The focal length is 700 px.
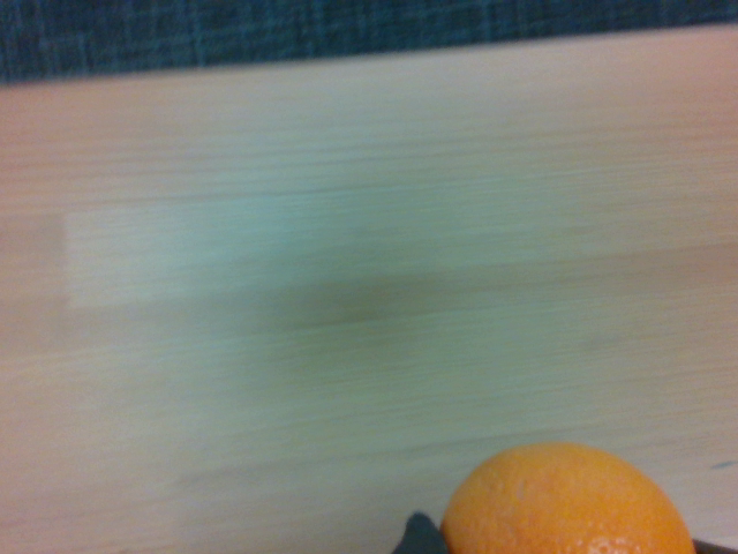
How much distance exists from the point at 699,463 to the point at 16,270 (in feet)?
0.794

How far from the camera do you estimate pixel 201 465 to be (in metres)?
0.239

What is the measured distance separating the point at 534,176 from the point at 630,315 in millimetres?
59

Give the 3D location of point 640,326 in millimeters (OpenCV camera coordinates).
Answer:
(93, 19, 243)

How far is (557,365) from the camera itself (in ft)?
0.798

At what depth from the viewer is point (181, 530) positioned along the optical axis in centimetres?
24.0

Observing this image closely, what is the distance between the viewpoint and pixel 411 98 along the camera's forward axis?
0.241 meters

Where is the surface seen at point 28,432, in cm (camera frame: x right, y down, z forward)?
(-11.4, 5.4, 23.5)

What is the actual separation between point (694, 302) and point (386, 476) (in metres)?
0.122

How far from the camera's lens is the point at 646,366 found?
0.803 feet

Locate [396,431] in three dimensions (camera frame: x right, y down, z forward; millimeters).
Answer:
(9, 56, 242)

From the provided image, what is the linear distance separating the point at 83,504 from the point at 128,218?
9.8cm

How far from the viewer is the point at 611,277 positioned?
0.793ft

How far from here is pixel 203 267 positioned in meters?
0.235

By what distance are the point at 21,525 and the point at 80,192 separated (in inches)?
4.50

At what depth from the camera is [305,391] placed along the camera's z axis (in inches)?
9.42

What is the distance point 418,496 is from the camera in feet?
0.802
